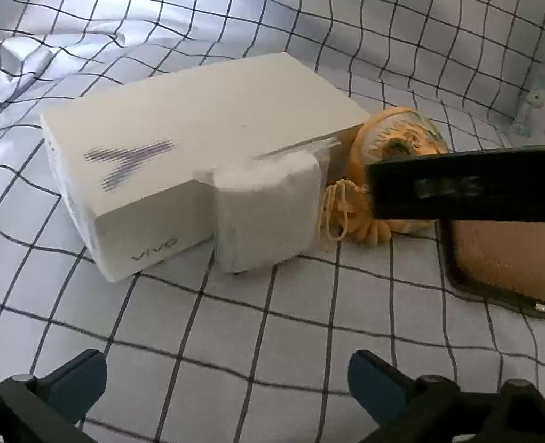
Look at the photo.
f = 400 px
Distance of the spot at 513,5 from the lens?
~32.3 centimeters
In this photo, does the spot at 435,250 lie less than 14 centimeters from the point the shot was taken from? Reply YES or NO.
NO
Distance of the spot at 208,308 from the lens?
~19.1 centimeters
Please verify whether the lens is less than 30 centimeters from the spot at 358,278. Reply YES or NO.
YES
